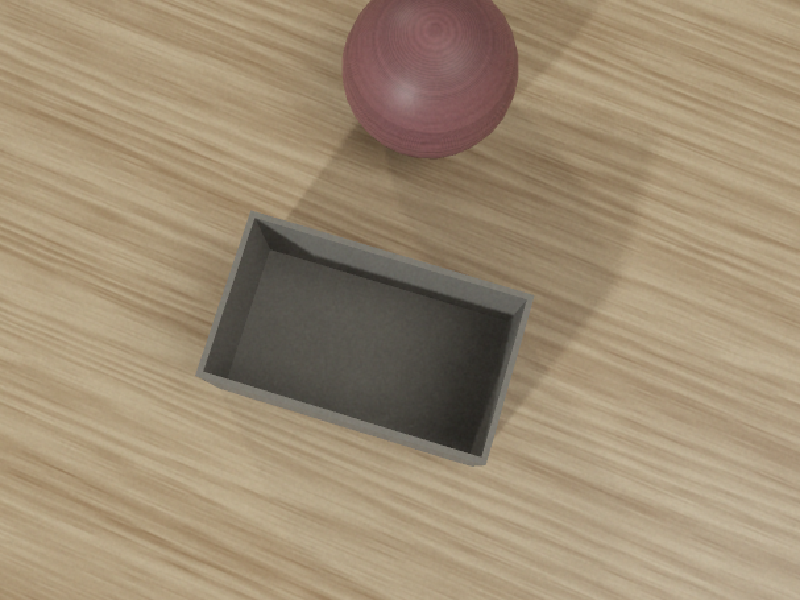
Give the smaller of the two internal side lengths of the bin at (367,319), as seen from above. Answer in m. 0.048 m.
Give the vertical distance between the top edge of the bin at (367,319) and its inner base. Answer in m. 0.042 m.
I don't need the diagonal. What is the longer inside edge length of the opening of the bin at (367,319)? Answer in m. 0.084 m.
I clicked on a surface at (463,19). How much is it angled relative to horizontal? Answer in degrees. 21°.
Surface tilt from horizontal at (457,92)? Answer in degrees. 38°.
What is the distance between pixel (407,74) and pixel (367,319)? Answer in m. 0.084 m.
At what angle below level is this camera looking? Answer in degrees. 80°.
